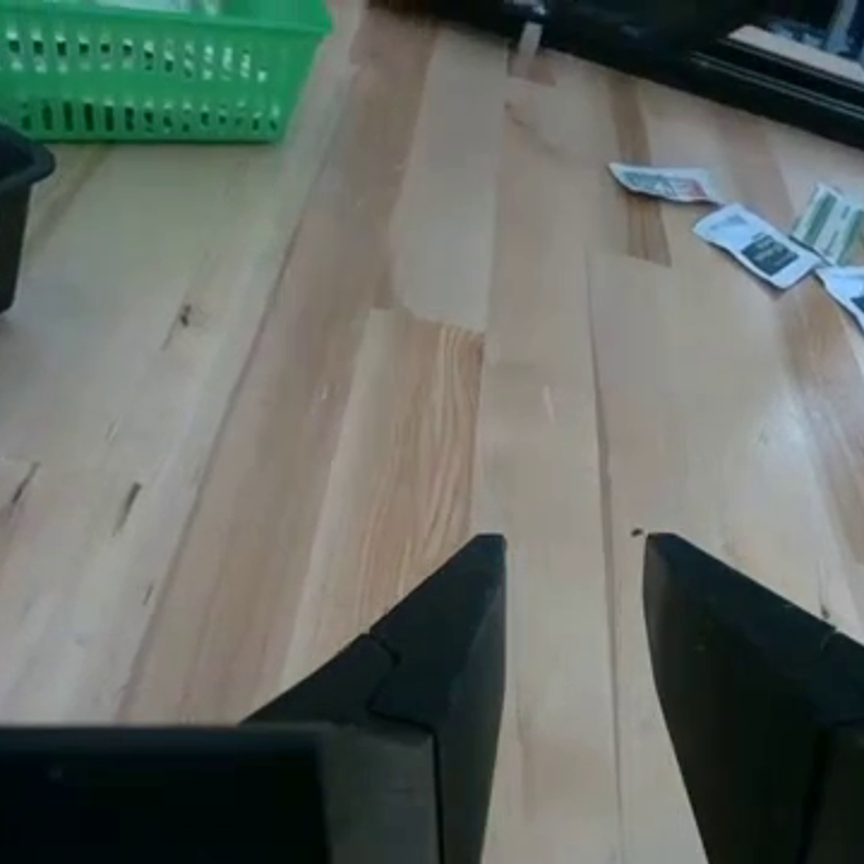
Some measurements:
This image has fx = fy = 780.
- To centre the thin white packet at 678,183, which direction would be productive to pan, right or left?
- right
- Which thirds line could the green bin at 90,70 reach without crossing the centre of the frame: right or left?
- left
